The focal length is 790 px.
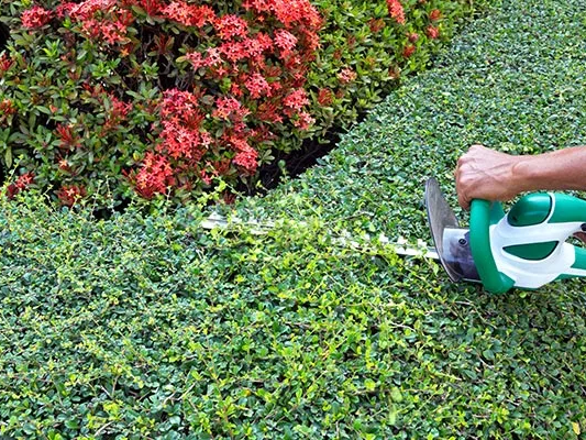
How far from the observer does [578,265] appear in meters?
2.17

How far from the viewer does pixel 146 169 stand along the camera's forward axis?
281cm

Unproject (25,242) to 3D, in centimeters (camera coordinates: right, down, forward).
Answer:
(-82, 7, 245)

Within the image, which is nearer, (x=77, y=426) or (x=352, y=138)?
(x=77, y=426)

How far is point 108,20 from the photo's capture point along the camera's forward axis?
2.77 metres

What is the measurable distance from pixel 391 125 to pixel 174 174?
97 centimetres

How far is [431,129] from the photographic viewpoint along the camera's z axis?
325 cm

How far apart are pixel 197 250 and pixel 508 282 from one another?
0.92 metres

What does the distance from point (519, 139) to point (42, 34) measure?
1901 millimetres

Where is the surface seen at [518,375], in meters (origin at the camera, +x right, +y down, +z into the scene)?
(0.61, 0.42, 2.12)

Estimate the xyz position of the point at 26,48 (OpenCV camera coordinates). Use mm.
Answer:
(-998, -642, 2995)

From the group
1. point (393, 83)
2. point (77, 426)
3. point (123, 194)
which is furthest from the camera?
point (393, 83)

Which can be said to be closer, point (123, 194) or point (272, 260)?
point (272, 260)

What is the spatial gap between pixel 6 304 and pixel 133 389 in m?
0.48

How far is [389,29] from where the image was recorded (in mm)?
3802

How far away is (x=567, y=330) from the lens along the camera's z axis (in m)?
2.31

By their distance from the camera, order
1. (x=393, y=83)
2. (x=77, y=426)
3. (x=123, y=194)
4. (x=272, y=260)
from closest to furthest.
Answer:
1. (x=77, y=426)
2. (x=272, y=260)
3. (x=123, y=194)
4. (x=393, y=83)

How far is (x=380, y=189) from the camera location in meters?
2.81

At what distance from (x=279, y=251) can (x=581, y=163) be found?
3.22 ft

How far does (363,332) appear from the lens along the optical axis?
2.13 metres

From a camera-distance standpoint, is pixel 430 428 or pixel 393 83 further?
pixel 393 83

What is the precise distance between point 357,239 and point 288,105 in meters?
0.93

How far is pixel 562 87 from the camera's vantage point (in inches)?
144
